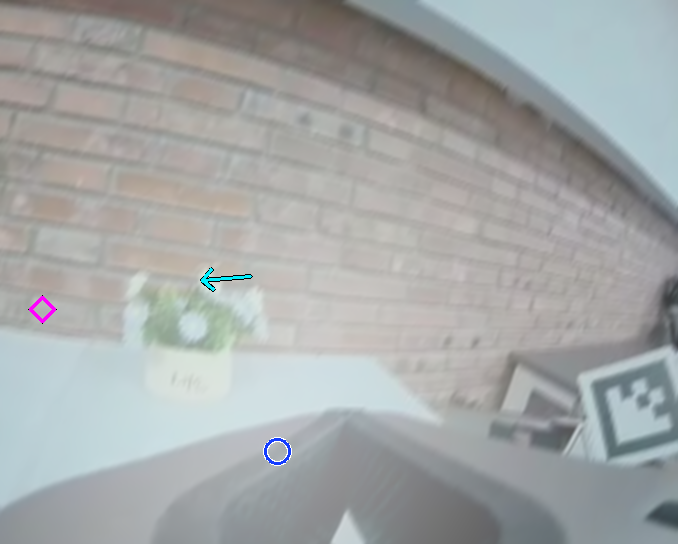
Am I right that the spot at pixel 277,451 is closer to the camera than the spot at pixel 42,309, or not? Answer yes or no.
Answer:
yes
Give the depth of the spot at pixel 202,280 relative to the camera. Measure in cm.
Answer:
approx. 43.0 cm
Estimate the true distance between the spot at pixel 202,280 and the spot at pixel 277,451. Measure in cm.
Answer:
approx. 38.2 cm
